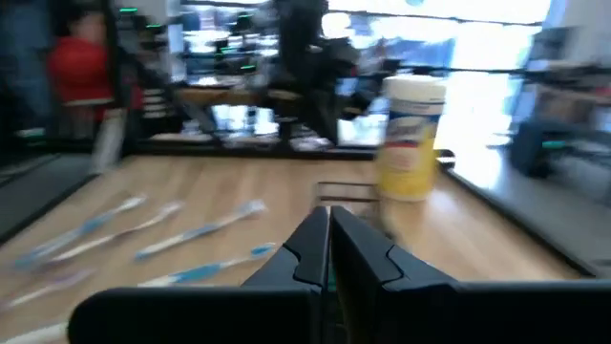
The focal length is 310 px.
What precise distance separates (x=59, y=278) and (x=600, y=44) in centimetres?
502.7

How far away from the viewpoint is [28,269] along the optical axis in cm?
34.3

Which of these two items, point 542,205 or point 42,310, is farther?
point 542,205

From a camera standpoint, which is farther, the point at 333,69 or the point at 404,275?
the point at 333,69

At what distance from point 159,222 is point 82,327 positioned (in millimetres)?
464

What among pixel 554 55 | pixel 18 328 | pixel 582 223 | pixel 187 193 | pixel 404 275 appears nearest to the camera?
pixel 404 275

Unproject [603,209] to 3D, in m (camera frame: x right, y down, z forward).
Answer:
(2.348, 0.324, 2.399)

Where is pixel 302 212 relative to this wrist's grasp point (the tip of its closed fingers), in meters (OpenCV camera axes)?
(-0.013, 0.053, 0.396)

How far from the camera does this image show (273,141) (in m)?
0.756

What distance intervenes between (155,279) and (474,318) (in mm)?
372

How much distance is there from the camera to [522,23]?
4000mm

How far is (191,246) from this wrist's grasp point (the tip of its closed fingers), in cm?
34.5

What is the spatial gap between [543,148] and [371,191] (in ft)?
9.998

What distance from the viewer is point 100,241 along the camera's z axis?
395mm

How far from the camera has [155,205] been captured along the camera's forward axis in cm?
49.5

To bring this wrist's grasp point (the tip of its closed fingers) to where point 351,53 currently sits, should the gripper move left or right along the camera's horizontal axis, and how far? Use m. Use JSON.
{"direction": "right", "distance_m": 0.058}

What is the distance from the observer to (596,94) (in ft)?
8.573

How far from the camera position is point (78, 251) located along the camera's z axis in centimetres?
37.4

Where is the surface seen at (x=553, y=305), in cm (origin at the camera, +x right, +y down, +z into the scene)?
(2.8, 1.5, 3.5)

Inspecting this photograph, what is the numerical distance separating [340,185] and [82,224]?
42.5 cm

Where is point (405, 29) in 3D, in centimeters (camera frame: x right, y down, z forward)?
(136.9, -187.6, 415.4)

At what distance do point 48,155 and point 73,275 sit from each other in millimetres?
491

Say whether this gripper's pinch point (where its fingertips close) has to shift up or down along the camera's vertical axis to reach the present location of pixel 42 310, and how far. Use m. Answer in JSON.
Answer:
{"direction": "down", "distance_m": 0.119}

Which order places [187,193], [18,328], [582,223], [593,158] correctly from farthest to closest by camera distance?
[593,158]
[582,223]
[187,193]
[18,328]

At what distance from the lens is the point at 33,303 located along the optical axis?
303 millimetres

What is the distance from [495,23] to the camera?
4.037 meters

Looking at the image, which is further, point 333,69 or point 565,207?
point 565,207
